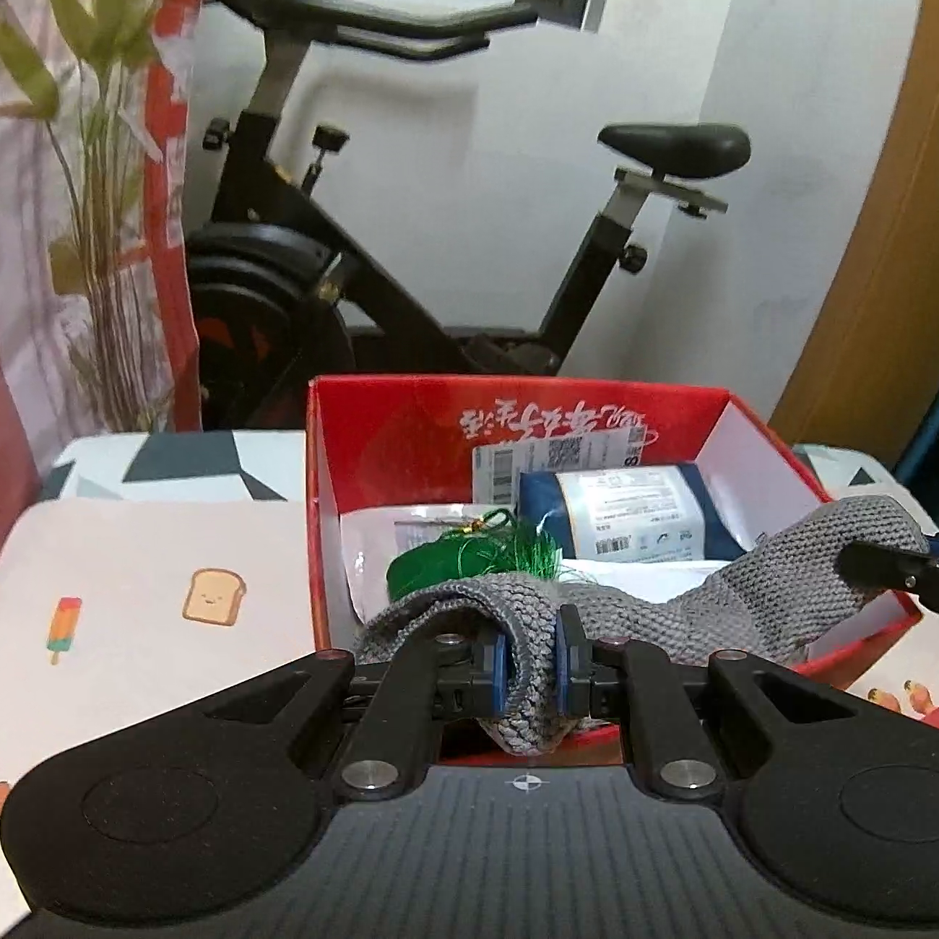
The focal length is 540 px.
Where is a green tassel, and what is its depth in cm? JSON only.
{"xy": [482, 557], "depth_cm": 26.8}
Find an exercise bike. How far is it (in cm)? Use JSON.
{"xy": [383, 295], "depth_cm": 79.8}
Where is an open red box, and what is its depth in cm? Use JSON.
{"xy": [395, 434], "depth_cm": 32.1}
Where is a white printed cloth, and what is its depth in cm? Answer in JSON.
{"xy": [142, 593], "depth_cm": 28.4}
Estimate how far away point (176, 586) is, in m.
0.30
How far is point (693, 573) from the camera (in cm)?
32.4
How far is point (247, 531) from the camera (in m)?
0.35
